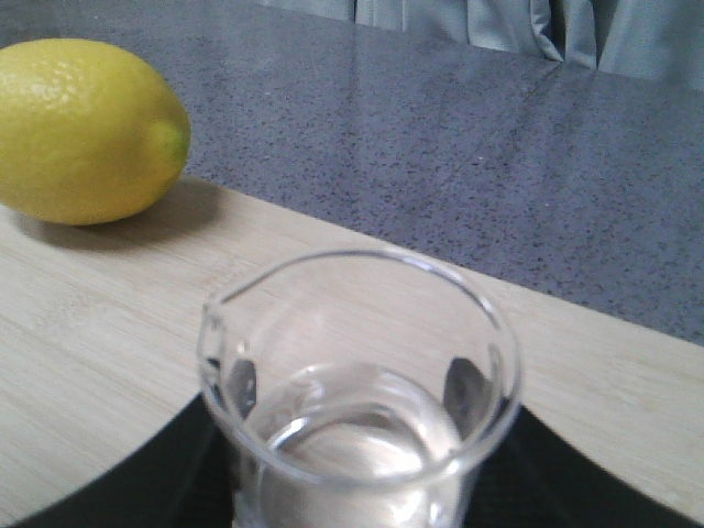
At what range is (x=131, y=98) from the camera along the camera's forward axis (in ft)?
0.58

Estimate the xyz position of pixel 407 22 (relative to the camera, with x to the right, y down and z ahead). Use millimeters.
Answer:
(48, -213, 502)

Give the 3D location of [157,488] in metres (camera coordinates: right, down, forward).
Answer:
(-0.025, 0.030, 0.069)

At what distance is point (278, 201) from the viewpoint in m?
0.26

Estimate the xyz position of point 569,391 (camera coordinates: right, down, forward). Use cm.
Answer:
(6.0, 3.9, 15.2)

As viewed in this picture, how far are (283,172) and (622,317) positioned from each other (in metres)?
0.17

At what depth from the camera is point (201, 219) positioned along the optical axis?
0.22 metres

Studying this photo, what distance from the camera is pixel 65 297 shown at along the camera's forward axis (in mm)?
177

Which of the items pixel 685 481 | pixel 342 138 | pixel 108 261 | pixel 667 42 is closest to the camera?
pixel 685 481

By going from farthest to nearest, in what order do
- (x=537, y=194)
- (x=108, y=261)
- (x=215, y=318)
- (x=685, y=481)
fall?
(x=537, y=194) > (x=108, y=261) > (x=215, y=318) > (x=685, y=481)

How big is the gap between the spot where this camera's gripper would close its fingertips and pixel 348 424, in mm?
11

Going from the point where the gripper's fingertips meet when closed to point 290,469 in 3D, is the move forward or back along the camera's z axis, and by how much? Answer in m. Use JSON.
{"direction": "back", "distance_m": 0.034}

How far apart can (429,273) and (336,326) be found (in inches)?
1.70

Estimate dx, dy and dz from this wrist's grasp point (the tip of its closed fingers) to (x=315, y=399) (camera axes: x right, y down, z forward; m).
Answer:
(-0.010, 0.002, 0.008)

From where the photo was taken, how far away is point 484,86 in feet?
1.32

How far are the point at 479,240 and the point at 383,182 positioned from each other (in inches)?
2.58

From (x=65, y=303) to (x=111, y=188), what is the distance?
0.04 m

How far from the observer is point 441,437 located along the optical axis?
9.4 cm

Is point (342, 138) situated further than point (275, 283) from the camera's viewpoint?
Yes

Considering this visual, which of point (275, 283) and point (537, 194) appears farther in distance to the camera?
point (537, 194)

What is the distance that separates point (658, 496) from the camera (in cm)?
12.8

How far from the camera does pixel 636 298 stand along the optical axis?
214 mm

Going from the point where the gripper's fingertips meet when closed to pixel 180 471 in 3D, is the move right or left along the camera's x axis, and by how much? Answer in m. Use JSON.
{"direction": "left", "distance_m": 0.024}

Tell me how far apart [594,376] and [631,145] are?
0.22 meters

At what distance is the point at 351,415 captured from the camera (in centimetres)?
12.5

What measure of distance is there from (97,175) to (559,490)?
0.534 feet

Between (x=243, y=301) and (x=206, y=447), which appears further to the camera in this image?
(x=243, y=301)
